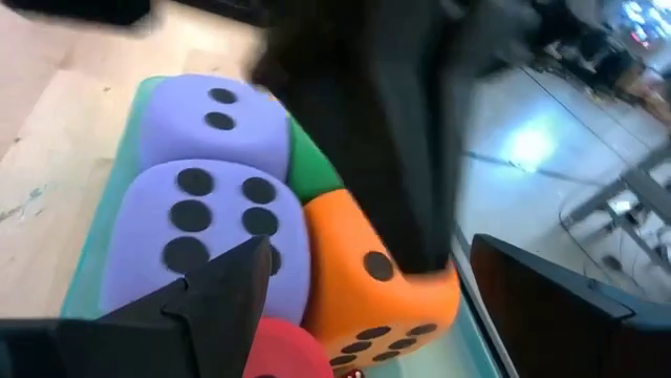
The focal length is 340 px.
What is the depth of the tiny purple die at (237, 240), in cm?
13.2
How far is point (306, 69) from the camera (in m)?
0.097
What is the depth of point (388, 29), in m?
0.081
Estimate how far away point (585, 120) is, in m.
3.853
